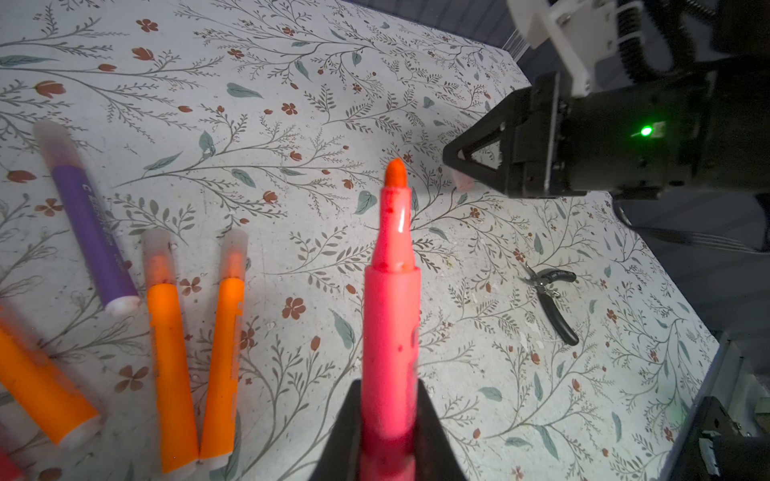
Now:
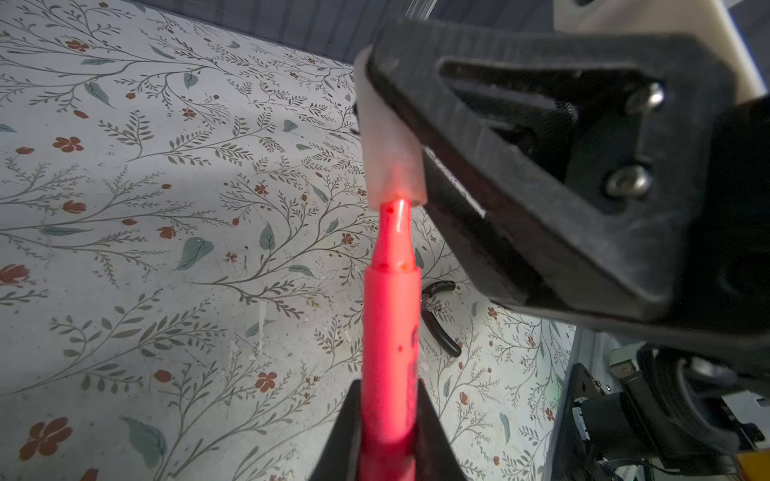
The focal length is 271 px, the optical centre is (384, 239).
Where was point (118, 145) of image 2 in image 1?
[316, 111]
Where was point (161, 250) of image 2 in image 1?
[345, 197]
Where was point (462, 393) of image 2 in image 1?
[574, 380]
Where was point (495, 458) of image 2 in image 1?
[603, 450]
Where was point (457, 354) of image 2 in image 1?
[574, 343]
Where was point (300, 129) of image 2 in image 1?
[436, 106]
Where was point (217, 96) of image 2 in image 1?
[374, 73]
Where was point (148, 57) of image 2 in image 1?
[329, 38]
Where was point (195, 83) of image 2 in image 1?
[360, 62]
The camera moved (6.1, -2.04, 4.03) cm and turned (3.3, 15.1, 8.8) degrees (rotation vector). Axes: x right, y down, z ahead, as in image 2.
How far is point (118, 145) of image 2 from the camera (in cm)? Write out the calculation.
Match in image 1: (316, 111)
Lens distortion: small, but non-square pixels can throw off triangulation
Estimated depth ≈ 23.5 cm
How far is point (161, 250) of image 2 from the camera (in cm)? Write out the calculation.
Match in image 1: (345, 197)
Lens distortion: small
Corrected for the turn = (345, 197) rotated by (-3.3, -15.1, -8.8) degrees = (263, 223)
Parallax in x = 263 - 161 = 102 px
Pixels from centre = 263 - 384 = -121 px
Depth = (focal length · move right - pixels from centre · move ahead) / parallax = (271 · 6.1 - (-121) · 4.03) / 102 = (1653.1 - (-487.63)) / 102 = 2140.73 / 102 = 21.0 cm
